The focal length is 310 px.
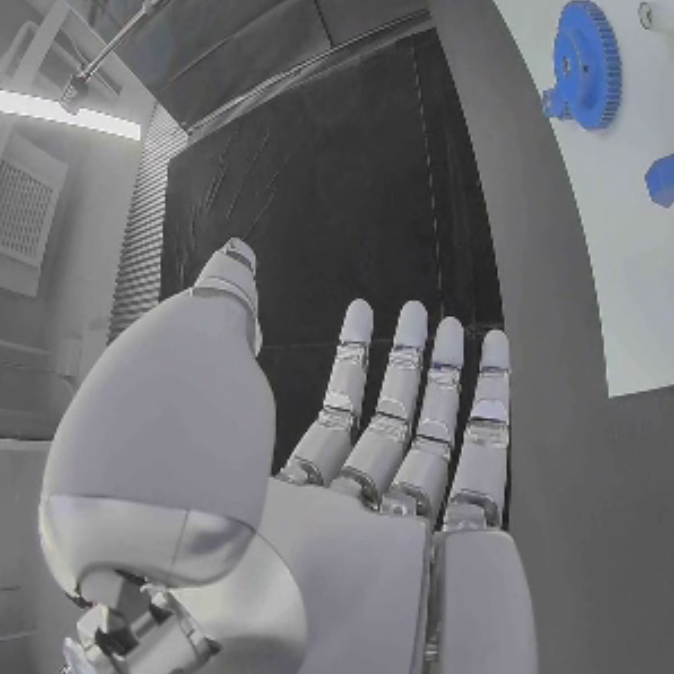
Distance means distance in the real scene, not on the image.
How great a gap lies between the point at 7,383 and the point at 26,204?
1037 millimetres

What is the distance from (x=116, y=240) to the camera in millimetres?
1806

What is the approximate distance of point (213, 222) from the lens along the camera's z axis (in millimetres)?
1099

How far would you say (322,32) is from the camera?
0.967m

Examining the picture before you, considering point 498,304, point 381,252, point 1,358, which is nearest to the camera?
point 498,304

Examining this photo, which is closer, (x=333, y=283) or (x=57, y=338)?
(x=333, y=283)

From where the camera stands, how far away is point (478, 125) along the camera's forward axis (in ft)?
1.398

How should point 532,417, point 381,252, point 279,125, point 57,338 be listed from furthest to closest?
1. point 57,338
2. point 279,125
3. point 381,252
4. point 532,417

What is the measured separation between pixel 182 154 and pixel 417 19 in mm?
1154

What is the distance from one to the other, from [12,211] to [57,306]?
65.5 cm

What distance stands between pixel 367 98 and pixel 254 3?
0.537m

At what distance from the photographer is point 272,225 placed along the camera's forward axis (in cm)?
97.3

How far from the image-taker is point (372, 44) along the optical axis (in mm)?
961

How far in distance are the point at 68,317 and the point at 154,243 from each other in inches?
41.68

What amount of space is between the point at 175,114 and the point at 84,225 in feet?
3.915

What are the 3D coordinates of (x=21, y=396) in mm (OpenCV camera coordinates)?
(-2116, 403, 1354)

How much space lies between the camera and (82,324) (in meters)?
1.716

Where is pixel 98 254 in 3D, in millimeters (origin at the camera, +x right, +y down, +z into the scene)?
(-1740, -476, 1764)

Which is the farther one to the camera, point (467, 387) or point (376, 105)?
point (376, 105)

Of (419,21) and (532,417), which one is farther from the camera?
(419,21)

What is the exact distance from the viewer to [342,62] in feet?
3.039

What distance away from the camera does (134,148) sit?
1800 mm

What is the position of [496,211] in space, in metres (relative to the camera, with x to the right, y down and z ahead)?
(0.240, -0.139, 0.417)
